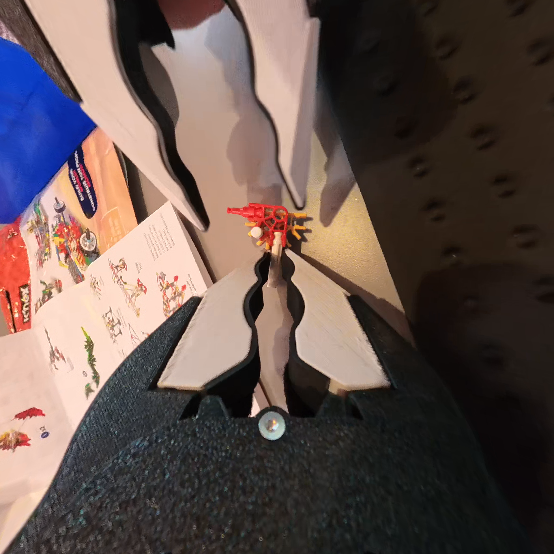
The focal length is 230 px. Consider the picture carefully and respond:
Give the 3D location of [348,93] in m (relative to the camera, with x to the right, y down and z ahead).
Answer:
(0.037, -0.094, 0.119)

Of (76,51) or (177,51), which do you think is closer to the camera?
(76,51)

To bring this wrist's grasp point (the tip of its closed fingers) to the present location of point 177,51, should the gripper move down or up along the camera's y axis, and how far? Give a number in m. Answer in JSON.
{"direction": "up", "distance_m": 0.165}

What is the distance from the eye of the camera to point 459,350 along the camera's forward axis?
104 mm

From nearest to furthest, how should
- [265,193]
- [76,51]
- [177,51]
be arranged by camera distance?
1. [76,51]
2. [265,193]
3. [177,51]

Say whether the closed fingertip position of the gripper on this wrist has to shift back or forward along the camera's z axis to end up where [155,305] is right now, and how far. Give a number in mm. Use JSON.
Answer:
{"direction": "forward", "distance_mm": 39}

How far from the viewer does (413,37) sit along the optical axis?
104mm

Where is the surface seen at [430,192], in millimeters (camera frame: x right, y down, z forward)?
(69, -38, 105)

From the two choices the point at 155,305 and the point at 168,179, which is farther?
the point at 155,305

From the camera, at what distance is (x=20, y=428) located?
0.860ft

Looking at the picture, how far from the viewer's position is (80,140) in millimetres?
247

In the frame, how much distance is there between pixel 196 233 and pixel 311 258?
100 millimetres

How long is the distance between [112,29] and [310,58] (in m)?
0.061

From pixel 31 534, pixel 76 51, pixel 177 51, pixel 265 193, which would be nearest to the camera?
pixel 31 534

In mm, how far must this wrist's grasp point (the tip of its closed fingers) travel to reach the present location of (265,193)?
44

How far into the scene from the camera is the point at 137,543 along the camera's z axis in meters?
0.037

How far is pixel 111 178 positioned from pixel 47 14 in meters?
0.159

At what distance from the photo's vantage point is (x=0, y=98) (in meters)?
0.182

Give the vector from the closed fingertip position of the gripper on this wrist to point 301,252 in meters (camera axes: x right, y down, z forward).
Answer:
(0.016, 0.000, 0.000)

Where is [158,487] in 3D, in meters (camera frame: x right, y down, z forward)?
(-0.022, 0.039, 0.043)

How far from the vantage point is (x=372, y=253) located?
0.134 meters

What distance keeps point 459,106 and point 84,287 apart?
0.314 m

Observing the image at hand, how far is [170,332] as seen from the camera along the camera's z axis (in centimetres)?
7.9

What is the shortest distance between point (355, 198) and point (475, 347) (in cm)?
9.3

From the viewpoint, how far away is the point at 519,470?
9.7cm

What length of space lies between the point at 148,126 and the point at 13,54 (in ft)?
0.591

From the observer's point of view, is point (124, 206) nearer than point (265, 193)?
No
